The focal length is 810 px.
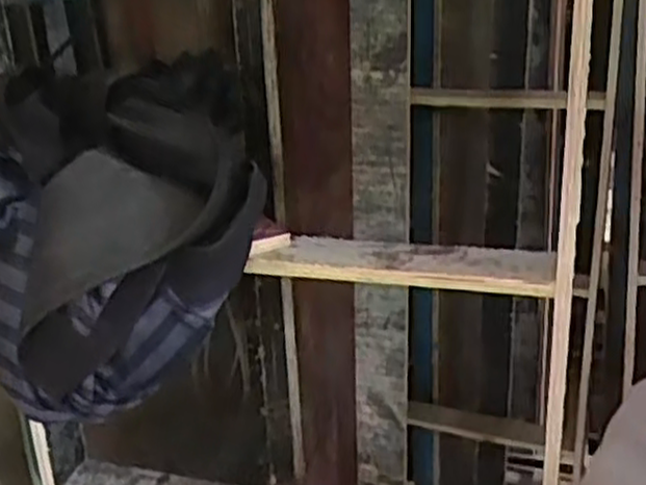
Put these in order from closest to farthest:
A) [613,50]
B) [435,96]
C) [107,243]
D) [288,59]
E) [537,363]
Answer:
1. [107,243]
2. [288,59]
3. [613,50]
4. [435,96]
5. [537,363]

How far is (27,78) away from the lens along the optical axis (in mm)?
709

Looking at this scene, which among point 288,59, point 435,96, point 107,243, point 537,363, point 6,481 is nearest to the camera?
point 107,243

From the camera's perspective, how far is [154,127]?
2.236ft

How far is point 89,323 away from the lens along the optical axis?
2.141 ft

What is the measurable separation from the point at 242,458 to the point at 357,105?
848 millimetres

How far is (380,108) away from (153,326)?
0.863 feet

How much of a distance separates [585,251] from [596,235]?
0.122ft

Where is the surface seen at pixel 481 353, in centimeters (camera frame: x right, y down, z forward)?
(31.5, 22.1, 161.9)

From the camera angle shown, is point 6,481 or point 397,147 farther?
point 6,481

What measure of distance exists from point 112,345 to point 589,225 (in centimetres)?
91.0

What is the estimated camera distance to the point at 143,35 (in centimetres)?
131.4

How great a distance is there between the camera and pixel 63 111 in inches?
28.44

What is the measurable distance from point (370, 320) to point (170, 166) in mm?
239

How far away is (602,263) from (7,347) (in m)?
1.024

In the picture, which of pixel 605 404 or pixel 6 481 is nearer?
pixel 6 481

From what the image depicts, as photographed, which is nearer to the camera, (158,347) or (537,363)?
(158,347)

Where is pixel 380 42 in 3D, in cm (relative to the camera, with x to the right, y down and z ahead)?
(4.6, -16.2, 65.7)

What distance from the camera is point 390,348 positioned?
76.1 centimetres

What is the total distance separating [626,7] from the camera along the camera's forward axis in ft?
3.709

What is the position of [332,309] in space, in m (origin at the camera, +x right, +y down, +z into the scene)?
(0.011, 0.082, 0.987)

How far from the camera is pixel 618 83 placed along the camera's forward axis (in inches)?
49.07

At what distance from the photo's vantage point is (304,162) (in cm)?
86.7
